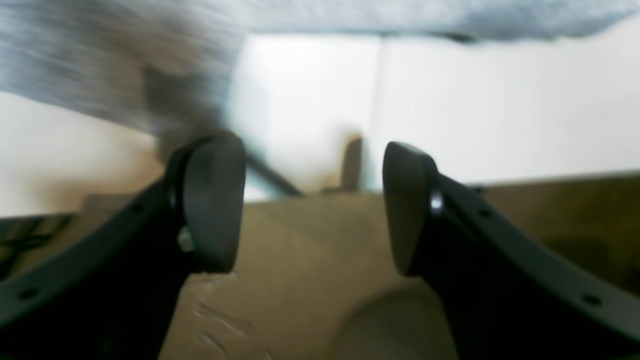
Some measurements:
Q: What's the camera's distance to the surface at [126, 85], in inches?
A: 4.0 in.
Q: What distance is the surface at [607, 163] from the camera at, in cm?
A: 18.7 cm.
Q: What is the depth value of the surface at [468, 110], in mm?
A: 143 mm.
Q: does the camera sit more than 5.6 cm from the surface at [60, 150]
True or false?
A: True.
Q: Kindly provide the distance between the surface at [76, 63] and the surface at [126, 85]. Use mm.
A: 14 mm.
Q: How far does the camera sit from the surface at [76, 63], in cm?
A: 9.5 cm.
